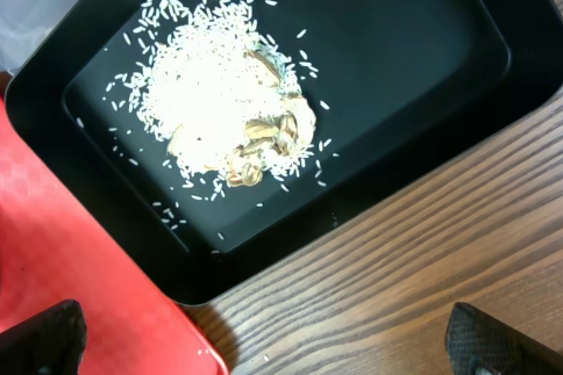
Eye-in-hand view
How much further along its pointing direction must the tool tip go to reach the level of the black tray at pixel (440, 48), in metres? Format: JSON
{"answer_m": 0.155}
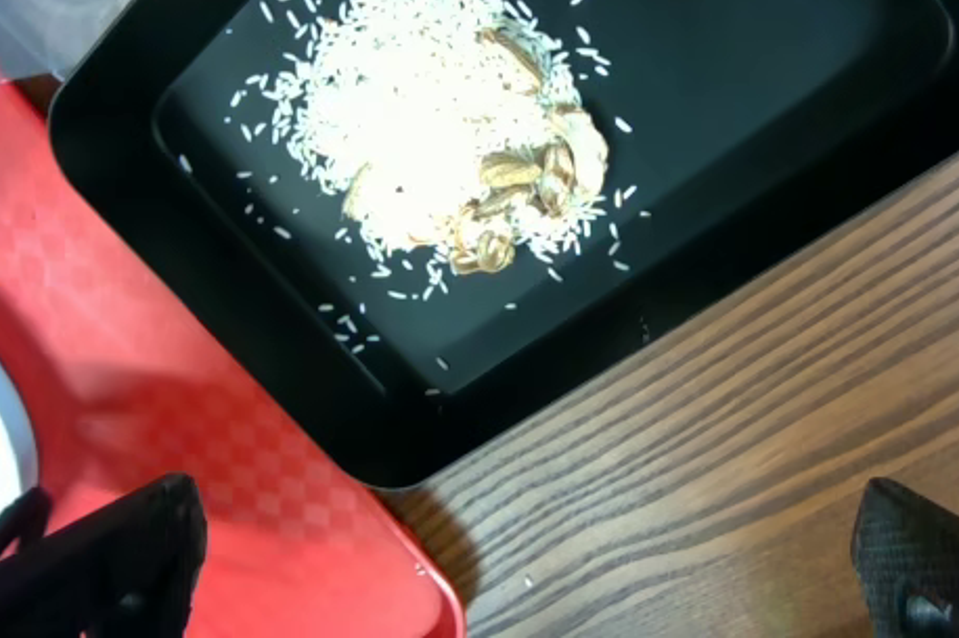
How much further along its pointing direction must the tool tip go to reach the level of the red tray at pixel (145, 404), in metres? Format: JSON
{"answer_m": 0.187}
